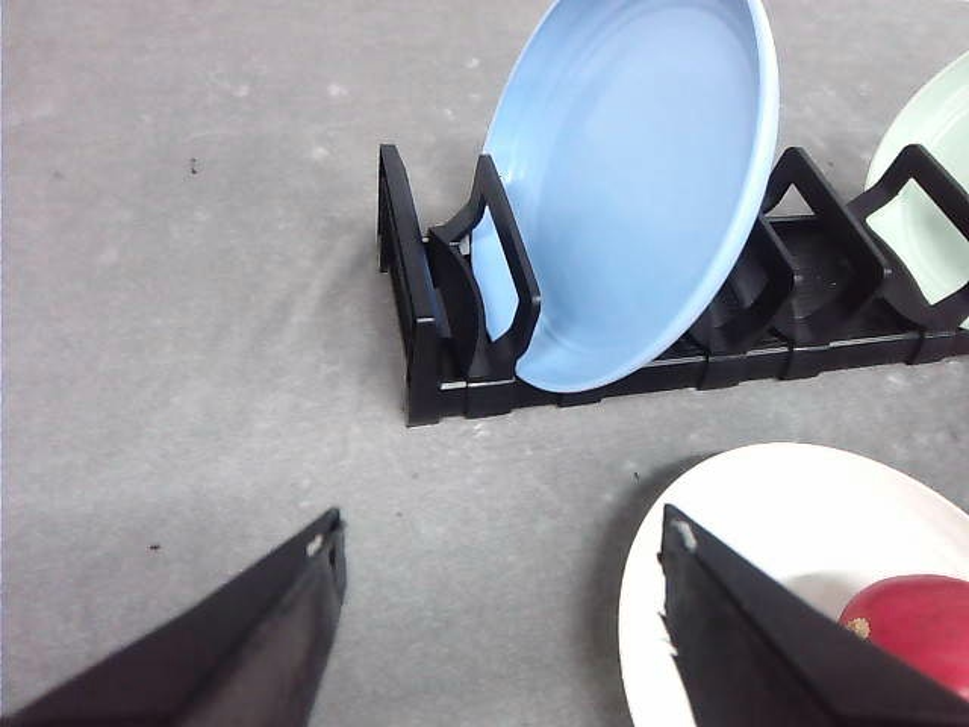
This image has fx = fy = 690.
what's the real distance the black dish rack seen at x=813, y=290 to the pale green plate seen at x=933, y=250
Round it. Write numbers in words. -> Nine centimetres
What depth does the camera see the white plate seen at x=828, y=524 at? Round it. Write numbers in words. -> Thirty-three centimetres
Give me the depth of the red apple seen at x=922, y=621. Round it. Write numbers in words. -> Twenty-four centimetres
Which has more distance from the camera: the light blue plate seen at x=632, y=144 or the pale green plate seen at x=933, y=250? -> The pale green plate
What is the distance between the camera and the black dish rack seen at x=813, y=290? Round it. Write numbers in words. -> Forty-one centimetres
